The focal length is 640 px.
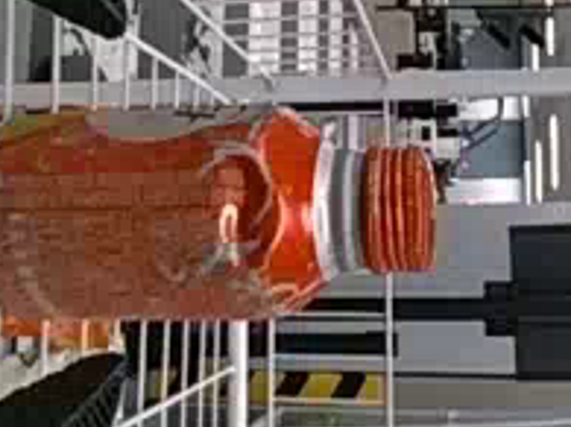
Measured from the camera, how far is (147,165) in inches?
6.87

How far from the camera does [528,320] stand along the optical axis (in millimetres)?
1200

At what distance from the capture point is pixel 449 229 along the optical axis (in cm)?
180.3

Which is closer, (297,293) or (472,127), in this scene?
(297,293)

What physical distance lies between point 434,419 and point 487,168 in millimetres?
6966

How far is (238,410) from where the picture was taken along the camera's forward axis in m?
0.41

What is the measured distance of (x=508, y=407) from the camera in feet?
6.13

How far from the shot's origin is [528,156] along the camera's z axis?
8.17 meters

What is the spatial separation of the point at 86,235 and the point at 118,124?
3.4cm

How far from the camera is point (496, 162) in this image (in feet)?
27.31

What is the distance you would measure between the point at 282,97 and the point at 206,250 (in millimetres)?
267

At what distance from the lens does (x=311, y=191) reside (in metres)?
0.17

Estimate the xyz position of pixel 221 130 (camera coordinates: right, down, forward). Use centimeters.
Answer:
(-1.7, -2.3, 17.6)

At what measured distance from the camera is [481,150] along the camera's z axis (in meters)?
8.40

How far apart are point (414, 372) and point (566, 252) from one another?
0.75 meters

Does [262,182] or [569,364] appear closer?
[262,182]

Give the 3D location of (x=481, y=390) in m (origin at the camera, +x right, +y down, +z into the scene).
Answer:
(0.607, 0.547, 1.904)

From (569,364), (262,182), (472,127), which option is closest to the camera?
(262,182)

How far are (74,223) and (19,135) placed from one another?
0.03 meters

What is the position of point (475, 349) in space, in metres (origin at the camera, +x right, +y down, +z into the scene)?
(0.557, 0.398, 1.800)

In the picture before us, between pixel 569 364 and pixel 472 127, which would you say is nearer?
pixel 569 364

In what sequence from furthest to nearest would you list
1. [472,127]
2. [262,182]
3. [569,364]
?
1. [472,127]
2. [569,364]
3. [262,182]

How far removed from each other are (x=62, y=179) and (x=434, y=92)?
0.28 metres
